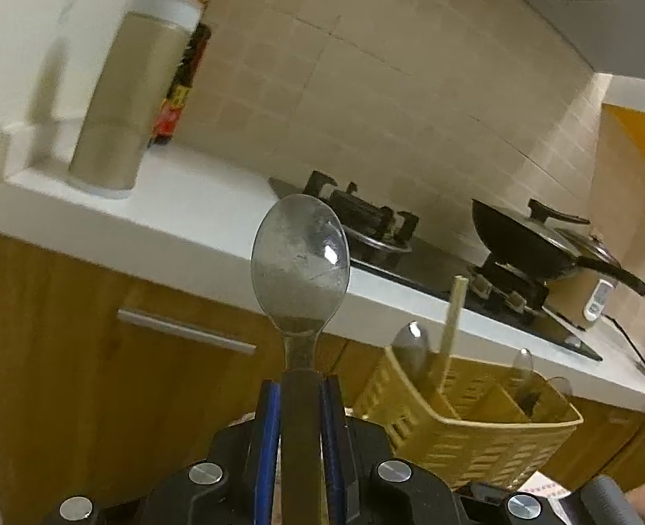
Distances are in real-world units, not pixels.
Please estimate how far point (110, 260) lies from point (250, 156). Best guess: 62.6cm.
Given 70cm, is point (222, 275) nearer the camera than that? Answer yes or no. Yes
What's the depth of point (65, 102) in this frame? It's about 41.3cm away.
